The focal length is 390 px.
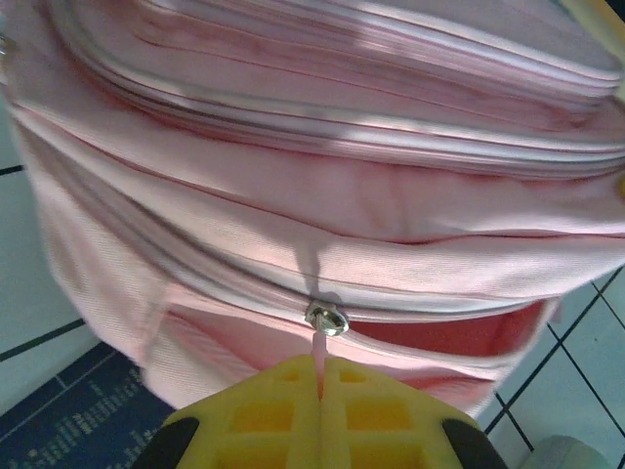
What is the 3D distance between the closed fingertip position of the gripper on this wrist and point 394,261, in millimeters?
45

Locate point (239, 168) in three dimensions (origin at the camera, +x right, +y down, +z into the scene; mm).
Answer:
(-23, -22, 127)

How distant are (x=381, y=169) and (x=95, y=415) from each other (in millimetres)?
176

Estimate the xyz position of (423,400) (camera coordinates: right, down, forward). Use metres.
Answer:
(0.021, 0.030, 0.070)

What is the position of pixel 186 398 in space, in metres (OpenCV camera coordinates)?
(-0.047, 0.061, 0.145)

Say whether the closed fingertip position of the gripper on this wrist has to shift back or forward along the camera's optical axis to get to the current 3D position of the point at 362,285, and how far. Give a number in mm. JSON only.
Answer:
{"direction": "forward", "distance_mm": 29}

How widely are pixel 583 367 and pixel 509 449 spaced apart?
0.13 metres

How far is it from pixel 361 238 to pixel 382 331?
36mm

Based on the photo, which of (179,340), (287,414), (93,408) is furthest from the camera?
(93,408)

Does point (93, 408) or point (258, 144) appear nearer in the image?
point (258, 144)

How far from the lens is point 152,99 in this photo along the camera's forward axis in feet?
0.42

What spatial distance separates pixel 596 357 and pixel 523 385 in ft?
0.35

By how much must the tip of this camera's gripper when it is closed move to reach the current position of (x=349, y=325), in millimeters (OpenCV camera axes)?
(11, -5, 32)

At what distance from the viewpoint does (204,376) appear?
141mm

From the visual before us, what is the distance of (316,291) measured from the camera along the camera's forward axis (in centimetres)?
12.3

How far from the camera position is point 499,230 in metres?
0.13

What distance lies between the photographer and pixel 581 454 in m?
0.26

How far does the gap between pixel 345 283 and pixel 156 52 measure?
0.10 metres

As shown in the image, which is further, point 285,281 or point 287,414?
point 285,281

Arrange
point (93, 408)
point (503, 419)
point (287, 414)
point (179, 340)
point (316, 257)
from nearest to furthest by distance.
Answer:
1. point (287, 414)
2. point (316, 257)
3. point (179, 340)
4. point (93, 408)
5. point (503, 419)

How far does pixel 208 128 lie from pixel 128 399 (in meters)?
0.14

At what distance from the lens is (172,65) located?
0.13 m

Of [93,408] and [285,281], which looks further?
[93,408]

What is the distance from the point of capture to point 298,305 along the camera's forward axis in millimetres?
123

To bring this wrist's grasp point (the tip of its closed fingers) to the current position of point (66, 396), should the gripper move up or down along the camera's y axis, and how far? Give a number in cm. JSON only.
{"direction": "down", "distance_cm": 4.3}

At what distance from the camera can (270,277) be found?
0.12 m

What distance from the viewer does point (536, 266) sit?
4.95 inches
